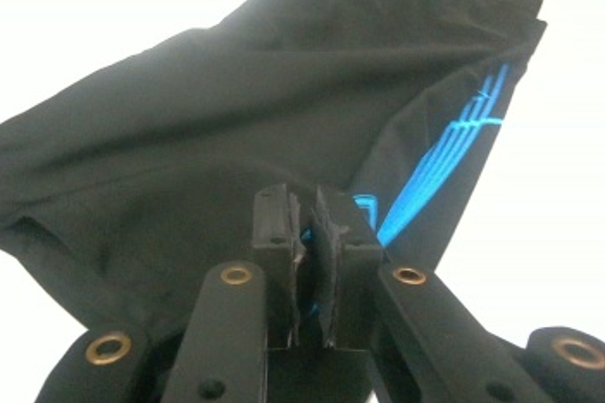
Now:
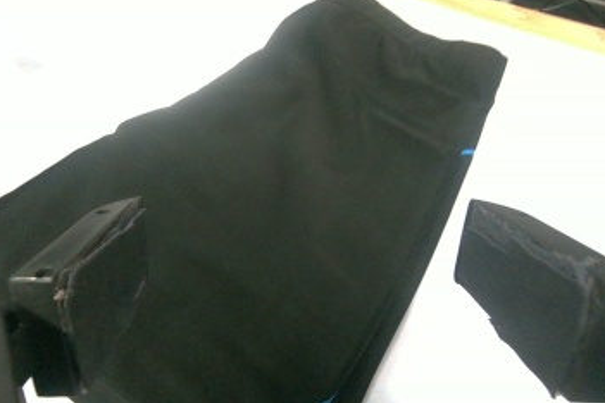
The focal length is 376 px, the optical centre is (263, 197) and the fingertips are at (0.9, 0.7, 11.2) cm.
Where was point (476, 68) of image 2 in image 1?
[524, 4]
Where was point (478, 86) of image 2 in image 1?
[524, 24]
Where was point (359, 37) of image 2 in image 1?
out of view
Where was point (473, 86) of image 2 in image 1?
[519, 24]
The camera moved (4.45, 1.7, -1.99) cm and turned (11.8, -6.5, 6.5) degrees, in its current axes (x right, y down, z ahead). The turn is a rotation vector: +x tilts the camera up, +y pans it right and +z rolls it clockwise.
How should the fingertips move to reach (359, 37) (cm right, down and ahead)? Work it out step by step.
In image 1: out of view, so can't triangulate
Depth by eye: about 31.3 cm
Right of the camera: about 8.1 cm
Down from the camera: about -13.5 cm
From the fingertips = (right, down, depth) - fingertips = (8.1, -13.5, 31.3) - (0.9, 0.7, 11.2) = (7.2, -14.2, 20.1) cm
Between the fingers? no
